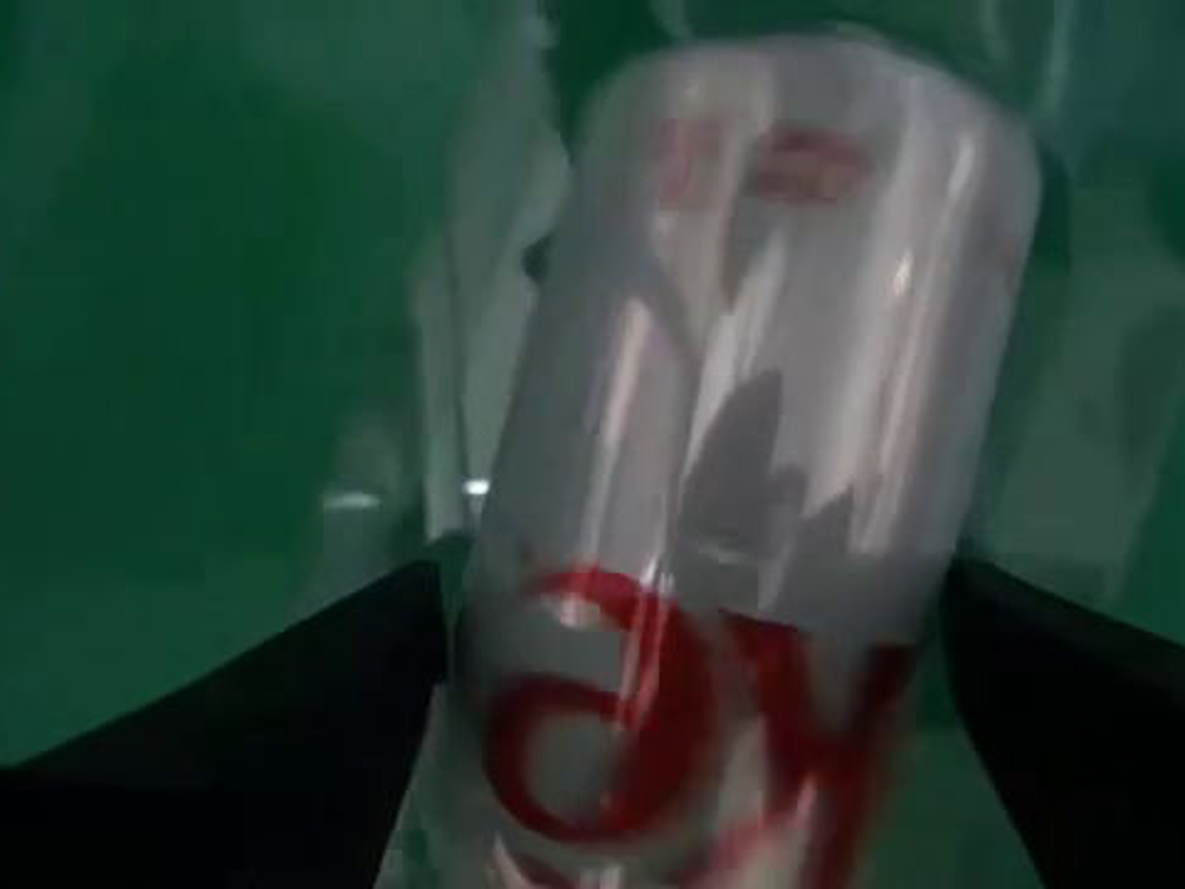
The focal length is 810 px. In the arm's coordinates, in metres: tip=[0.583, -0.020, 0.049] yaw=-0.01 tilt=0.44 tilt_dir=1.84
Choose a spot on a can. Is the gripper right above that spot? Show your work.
Can: at (736, 470)
Where the gripper would land: (685, 588)
Offset right in the picture ≈ 0.006 m
Offset up in the picture ≈ 0.015 m
Picture right, in the arm's axes = (cos(yaw), sin(yaw)) = (cos(-0.01), sin(-0.01)) = (1.000, -0.010)
Picture up, in the arm's axes = (-sin(yaw), cos(yaw)) = (0.010, 1.000)
Move = offset right × picture right + offset up × picture up = 0.006 × (1.000, -0.010) + 0.015 × (0.010, 1.000) = (0.006, 0.015) m
New position = tip + move = (0.583, -0.020) + (0.006, 0.015) = (0.589, -0.005) m
Distance to move = √(0.006² + 0.015²) = 0.016 m
Lined up (within 0.02 m)? 0.016 < 0.02, so yes
